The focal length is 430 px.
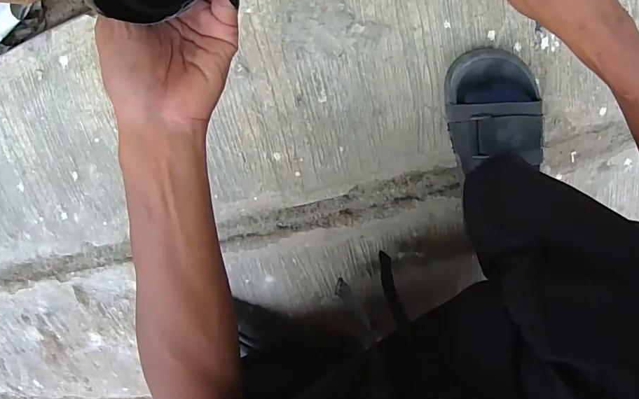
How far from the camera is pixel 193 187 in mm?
257

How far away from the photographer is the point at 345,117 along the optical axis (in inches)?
18.60

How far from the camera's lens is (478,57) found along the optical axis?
411 mm

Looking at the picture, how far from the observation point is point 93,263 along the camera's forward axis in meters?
0.564

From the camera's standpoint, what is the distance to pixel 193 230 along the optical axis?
0.875 feet

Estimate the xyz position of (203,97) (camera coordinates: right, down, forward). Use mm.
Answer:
(-69, -57, 240)

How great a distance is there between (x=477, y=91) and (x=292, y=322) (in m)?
0.390

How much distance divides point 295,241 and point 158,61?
1.135 feet

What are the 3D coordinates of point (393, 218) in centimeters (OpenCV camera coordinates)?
(9.2, 2.5, 53.7)

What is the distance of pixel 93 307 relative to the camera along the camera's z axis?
0.602 m

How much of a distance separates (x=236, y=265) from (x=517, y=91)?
1.336 feet

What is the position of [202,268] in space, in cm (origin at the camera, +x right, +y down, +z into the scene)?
(-7.8, 4.6, 27.7)

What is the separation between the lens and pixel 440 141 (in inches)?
19.32

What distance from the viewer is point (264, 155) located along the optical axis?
491 millimetres

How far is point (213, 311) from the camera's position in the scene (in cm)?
28.7

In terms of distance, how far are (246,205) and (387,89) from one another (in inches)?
8.55
